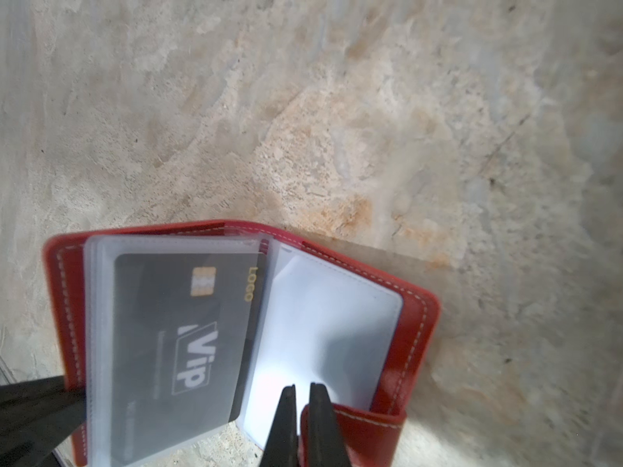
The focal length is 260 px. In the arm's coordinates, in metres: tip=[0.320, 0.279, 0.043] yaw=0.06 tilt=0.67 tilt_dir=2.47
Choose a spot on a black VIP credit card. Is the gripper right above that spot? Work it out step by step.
Black VIP credit card: pixel (217, 281)
Going straight down, the gripper lands at: (330, 372)
Error right in the picture ~ -0.042 m
Error up in the picture ~ 0.038 m
Picture right, in the arm's axes = (cos(yaw), sin(yaw)) = (cos(0.06), sin(0.06)) = (0.998, 0.060)
Picture up, in the arm's axes = (-sin(yaw), cos(yaw)) = (-0.060, 0.998)
Move = error right * picture right + error up * picture up = -0.042 * (0.998, 0.060) + 0.038 * (-0.060, 0.998) = (-0.044, 0.035) m
Target = tip + move = (0.320, 0.279) + (-0.044, 0.035) = (0.276, 0.314) m
Distance to move = sqrt((-0.044)**2 + 0.035**2) = 0.056 m
Lined up (within 0.02 m)? 0.056 >= 0.02, so no
